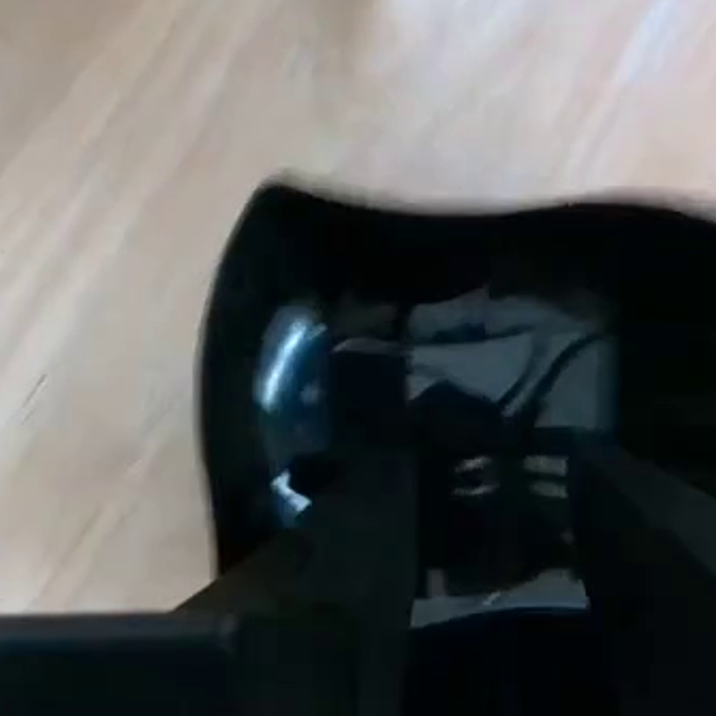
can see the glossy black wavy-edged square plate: Yes.
